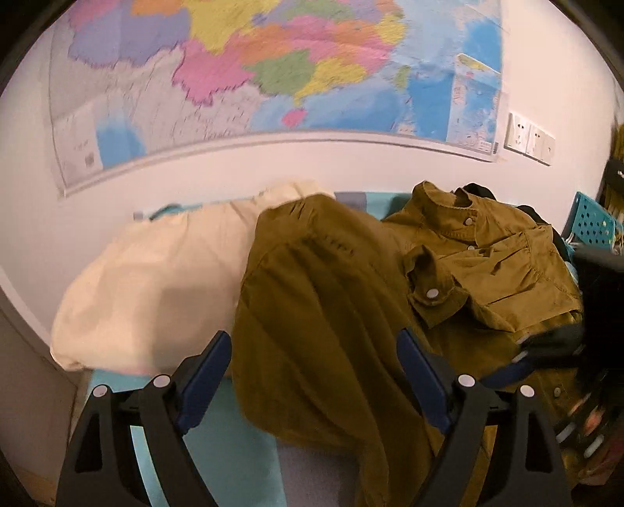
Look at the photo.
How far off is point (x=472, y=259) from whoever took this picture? 28.5 centimetres.
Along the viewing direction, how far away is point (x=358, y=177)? 39.1 centimetres.
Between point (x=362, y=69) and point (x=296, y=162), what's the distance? 19.4 centimetres.
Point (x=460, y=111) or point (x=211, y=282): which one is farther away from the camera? Point (x=460, y=111).
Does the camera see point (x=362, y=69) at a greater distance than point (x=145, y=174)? No.
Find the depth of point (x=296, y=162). 37.0 centimetres.
